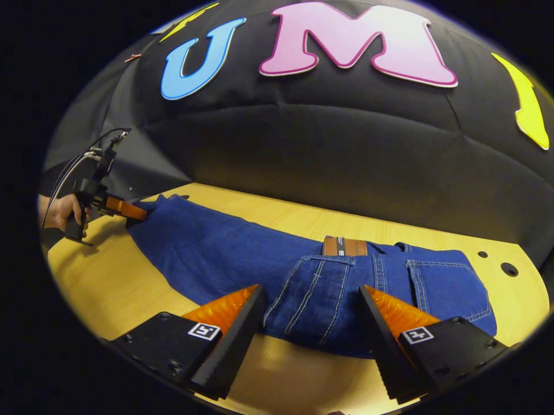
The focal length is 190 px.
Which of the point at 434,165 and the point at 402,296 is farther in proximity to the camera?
the point at 434,165

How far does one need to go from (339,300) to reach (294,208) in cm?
31.2

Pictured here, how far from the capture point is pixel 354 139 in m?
0.304

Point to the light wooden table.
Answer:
(112, 276)

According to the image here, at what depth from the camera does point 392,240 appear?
0.301 metres

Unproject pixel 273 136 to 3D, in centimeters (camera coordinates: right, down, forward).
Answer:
(-1.2, -17.9, 38.3)

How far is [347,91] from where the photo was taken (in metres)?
0.254

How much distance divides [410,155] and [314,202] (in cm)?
25.7

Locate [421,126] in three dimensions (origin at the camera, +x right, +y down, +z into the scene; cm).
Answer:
(24.3, -16.8, 21.9)

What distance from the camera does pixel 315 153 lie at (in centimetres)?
36.1

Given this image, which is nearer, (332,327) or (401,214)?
(332,327)

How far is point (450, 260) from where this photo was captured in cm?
17.0

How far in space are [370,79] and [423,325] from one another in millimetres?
382

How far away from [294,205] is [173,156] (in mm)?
519

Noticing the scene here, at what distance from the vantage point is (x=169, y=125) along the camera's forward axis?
52.3 centimetres

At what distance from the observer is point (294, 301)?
0.556ft

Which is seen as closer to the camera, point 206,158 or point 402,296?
point 402,296

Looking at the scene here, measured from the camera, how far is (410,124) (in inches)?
9.01
